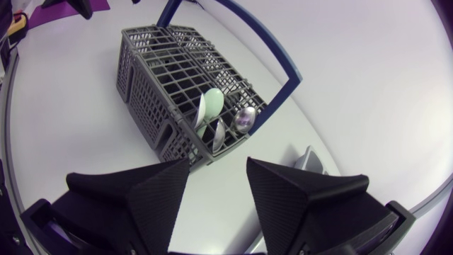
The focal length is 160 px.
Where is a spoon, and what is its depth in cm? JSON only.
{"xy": [244, 117], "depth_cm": 16.8}
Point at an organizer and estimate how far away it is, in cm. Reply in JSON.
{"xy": [173, 66], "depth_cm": 19.1}
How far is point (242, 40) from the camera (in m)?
0.73
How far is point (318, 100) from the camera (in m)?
0.60
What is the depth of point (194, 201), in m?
0.23
